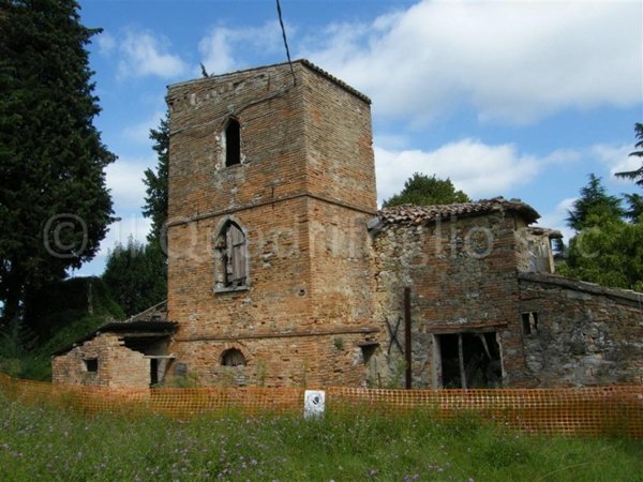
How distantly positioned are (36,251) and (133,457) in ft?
43.0

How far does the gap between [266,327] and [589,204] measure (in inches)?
1021

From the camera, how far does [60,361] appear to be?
521 inches

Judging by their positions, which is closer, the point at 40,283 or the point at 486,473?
the point at 486,473

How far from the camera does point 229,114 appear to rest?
44.7 ft

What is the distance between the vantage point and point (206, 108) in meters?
14.1

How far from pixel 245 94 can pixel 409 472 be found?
10153 mm

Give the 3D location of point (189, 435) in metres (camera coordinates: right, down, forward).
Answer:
(-1.72, 2.53, 7.05)

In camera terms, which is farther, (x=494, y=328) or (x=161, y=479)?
(x=494, y=328)

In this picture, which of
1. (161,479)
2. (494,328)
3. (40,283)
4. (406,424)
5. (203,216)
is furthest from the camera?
(40,283)

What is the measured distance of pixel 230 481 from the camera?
558cm

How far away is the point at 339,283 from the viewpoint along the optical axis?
1252cm

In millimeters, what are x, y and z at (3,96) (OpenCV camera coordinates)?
(-10047, -4558, 17141)

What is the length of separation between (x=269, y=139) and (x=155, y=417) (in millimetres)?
6924

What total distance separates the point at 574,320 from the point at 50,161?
51.9 feet

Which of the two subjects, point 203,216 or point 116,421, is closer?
point 116,421

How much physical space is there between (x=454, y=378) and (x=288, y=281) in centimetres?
524

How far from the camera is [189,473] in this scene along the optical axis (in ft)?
18.2

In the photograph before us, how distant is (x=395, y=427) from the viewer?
294 inches

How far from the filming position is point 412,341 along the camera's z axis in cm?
1252

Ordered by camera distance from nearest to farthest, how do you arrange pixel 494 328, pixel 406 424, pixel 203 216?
pixel 406 424 → pixel 494 328 → pixel 203 216

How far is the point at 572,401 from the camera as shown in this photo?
770 cm

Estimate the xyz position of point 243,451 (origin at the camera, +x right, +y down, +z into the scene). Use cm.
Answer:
(-91, 247, 637)
